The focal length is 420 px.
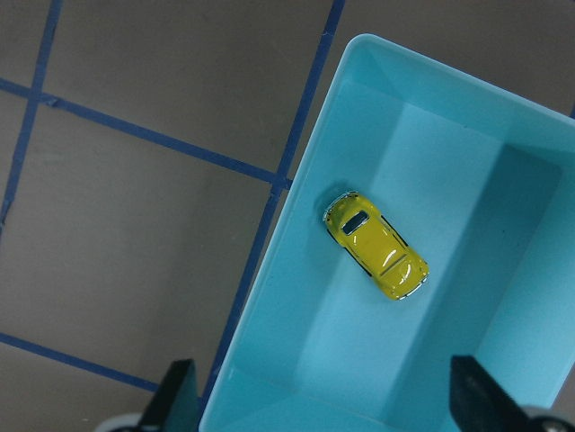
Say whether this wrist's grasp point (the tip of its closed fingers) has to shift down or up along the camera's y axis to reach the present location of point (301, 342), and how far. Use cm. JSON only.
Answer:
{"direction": "down", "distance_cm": 6.6}

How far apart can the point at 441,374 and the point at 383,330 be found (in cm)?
7.5

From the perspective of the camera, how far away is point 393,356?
412 mm

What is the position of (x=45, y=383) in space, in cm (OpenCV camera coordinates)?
(-25.1, 17.3, 42.8)

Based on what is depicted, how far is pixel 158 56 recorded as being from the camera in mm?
376

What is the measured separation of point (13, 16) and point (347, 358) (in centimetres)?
44.4

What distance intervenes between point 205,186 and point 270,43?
0.466 feet

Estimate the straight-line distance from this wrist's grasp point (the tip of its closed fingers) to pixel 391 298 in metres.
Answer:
0.237

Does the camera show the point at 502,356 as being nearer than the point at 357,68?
No

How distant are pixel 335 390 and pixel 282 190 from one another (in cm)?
20.6

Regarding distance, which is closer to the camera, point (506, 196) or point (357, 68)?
point (357, 68)

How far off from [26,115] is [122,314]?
0.683ft

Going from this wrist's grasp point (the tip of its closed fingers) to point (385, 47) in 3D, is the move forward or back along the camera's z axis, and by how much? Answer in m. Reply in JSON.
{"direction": "forward", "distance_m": 0.113}

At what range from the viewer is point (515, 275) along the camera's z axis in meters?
0.397

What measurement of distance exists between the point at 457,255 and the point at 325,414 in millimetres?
198

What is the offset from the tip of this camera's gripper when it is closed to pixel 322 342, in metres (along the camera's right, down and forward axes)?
(0.020, 0.066, 0.249)

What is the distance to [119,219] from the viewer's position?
1.311 feet

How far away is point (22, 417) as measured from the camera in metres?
0.435

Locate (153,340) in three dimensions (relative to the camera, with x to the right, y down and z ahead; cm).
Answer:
(-13.6, 12.4, 41.7)

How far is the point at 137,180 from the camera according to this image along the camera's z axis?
394 millimetres

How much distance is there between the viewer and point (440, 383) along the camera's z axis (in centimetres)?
41.6

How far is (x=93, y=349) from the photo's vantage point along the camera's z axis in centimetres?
42.0

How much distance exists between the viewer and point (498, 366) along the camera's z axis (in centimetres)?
38.4

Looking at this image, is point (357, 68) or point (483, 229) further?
point (483, 229)

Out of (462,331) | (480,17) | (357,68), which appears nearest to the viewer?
(357,68)

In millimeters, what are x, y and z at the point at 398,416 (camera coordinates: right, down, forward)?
(110, 202, 421)

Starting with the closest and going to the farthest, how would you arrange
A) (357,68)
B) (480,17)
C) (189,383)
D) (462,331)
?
(189,383) → (357,68) → (480,17) → (462,331)
